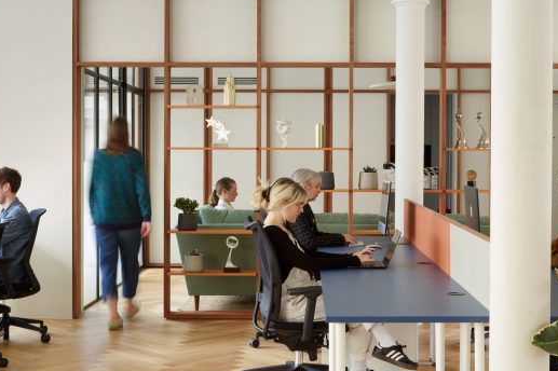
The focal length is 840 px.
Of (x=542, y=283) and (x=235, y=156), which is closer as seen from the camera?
(x=542, y=283)

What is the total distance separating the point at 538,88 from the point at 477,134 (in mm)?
7674

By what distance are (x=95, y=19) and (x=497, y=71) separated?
189 inches

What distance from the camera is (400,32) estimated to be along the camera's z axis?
257 inches

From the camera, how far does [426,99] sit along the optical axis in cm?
1031

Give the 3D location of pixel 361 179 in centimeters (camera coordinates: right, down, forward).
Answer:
(73, -5, 744)

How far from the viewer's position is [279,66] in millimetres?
7067

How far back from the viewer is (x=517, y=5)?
2.88 m

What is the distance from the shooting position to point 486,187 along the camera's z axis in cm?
1013

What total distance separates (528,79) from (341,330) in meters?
1.41

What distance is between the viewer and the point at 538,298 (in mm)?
2970

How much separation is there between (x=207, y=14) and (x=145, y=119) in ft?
9.81

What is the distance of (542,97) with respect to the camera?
2.88 metres

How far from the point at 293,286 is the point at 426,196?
434cm

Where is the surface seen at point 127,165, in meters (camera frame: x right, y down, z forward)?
(-1.20, -0.16, 6.66)

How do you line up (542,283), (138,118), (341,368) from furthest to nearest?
(138,118)
(341,368)
(542,283)

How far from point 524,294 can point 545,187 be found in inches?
15.2

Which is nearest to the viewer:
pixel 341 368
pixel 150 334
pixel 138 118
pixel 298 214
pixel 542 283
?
pixel 542 283

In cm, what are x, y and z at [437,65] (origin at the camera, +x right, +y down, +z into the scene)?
(136, -103, 717)

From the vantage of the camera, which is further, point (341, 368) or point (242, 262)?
point (242, 262)

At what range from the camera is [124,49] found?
7.08 metres

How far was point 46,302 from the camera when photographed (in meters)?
7.12

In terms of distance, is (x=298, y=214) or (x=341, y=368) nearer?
(x=341, y=368)
